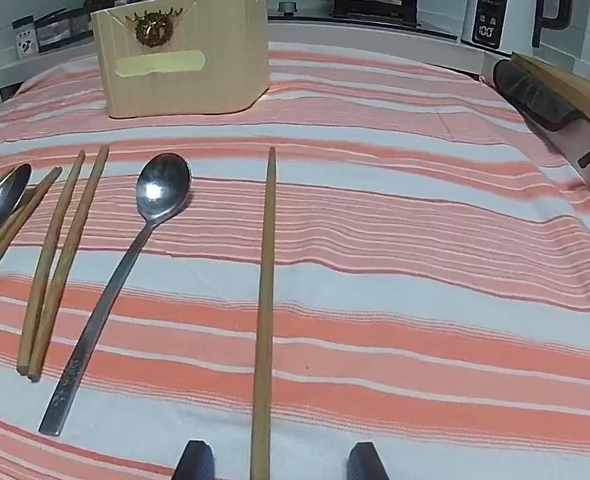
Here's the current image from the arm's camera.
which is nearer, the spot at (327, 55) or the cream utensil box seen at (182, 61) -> cream utensil box seen at (182, 61)
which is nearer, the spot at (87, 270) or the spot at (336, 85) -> spot at (87, 270)
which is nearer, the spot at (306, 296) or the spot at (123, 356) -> spot at (123, 356)
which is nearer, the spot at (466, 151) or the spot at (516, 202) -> spot at (516, 202)
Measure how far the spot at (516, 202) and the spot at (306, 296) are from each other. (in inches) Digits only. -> 7.0
